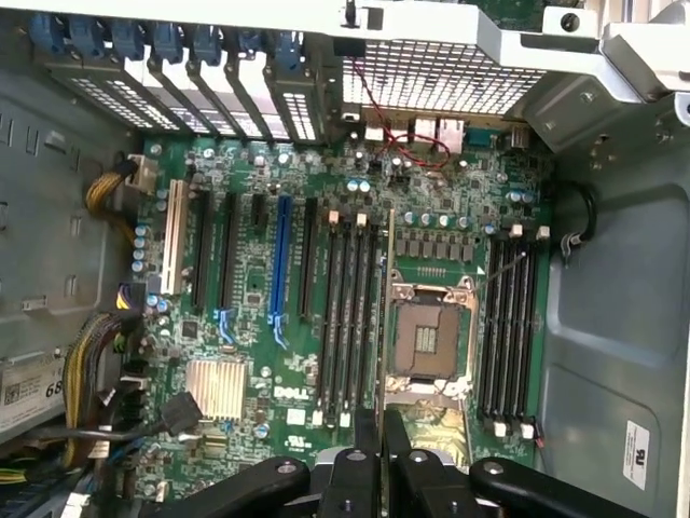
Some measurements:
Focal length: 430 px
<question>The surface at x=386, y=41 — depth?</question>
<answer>7.2 in</answer>
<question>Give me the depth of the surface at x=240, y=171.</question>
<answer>13.1 in</answer>
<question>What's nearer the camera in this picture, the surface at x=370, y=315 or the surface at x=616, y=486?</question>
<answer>The surface at x=616, y=486</answer>
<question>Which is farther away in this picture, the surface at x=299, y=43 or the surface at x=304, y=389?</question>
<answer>The surface at x=304, y=389</answer>
